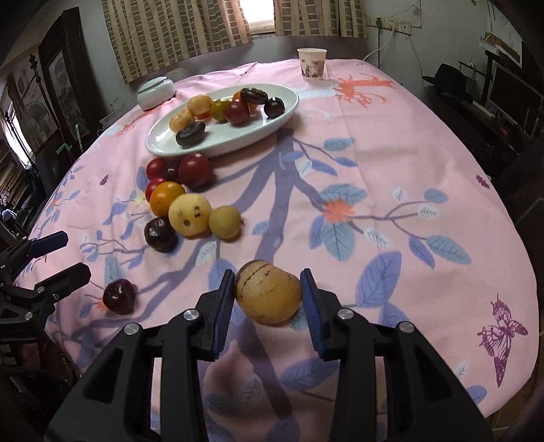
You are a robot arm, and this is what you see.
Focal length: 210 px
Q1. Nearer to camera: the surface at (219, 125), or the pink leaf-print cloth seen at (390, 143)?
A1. The pink leaf-print cloth seen at (390, 143).

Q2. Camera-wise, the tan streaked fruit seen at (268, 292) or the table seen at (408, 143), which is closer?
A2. The tan streaked fruit.

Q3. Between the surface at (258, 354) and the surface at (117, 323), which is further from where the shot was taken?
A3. The surface at (117, 323).

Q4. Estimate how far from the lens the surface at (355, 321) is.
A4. 7.0 cm.

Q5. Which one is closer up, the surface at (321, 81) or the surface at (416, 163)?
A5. The surface at (416, 163).

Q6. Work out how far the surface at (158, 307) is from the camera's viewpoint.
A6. 14.1 cm.

